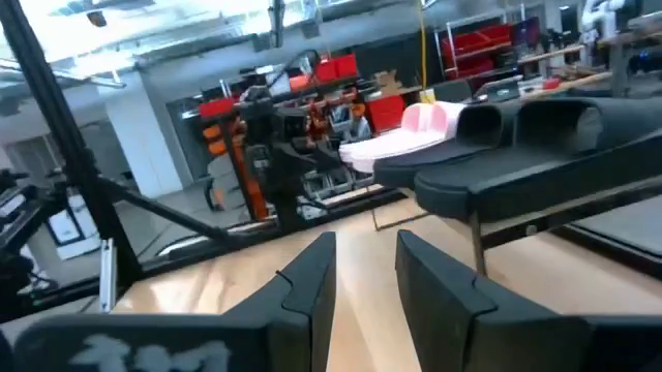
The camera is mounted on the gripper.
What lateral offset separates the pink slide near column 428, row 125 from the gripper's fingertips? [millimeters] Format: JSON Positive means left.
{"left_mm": -133}
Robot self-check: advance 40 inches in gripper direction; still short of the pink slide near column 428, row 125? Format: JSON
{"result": false}
